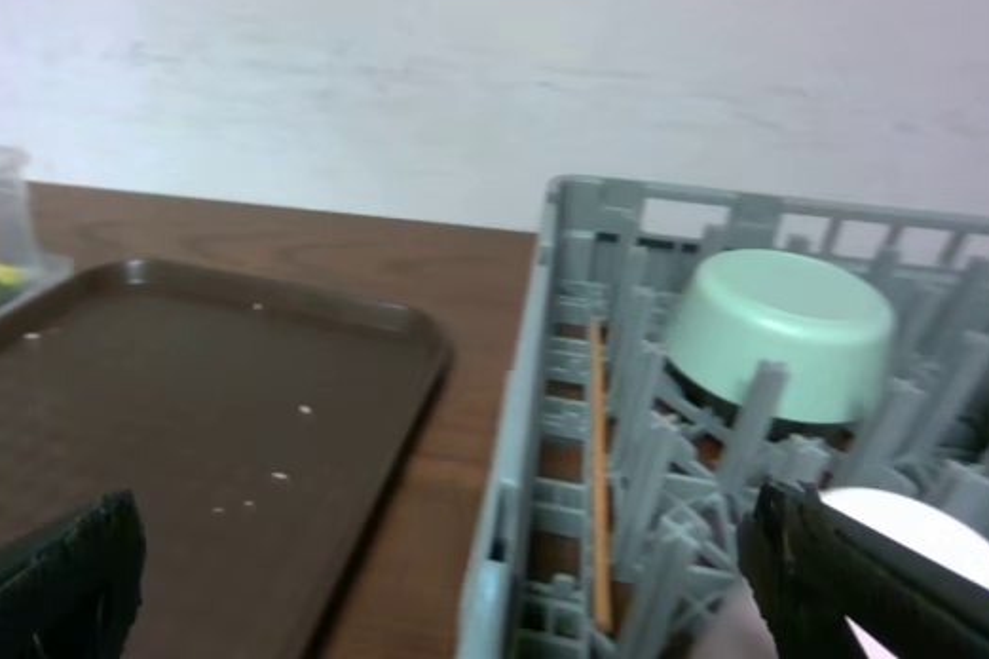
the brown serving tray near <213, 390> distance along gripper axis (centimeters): 25.7
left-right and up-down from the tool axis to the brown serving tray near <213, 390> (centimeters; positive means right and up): -13.9, -13.1
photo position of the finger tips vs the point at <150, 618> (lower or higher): higher
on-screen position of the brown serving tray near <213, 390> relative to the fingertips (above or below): above
